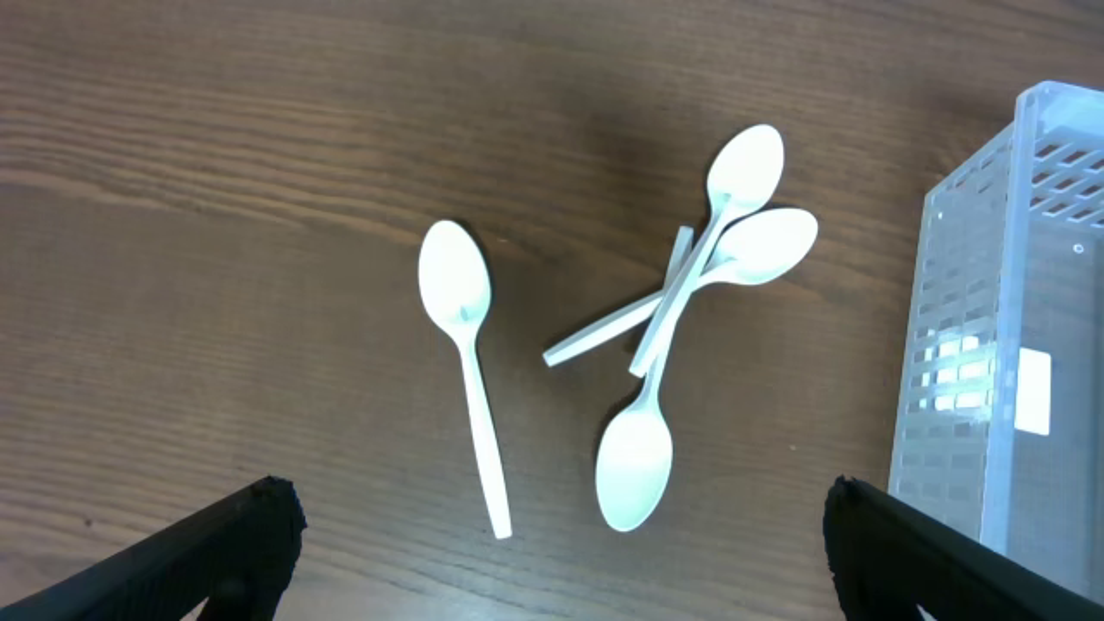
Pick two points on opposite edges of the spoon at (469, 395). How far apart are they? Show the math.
True size ≈ 15.0 cm
Opposite edges: (445, 222), (485, 500)
Apparent size = √((485 − 445)² + (500 − 222)²) = 281 px
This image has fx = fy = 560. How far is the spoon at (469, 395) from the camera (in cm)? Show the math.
Depth = focal length × true size ÷ apparent size = 560 × 15.0 ÷ 281 = 29.9 cm
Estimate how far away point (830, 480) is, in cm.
29.0
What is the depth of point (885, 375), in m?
0.304
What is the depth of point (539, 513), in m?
0.286
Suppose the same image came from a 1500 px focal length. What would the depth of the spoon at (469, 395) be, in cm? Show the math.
Depth = focal length × true size ÷ apparent size = 1500 × 15.0 ÷ 281 = 80.1 cm
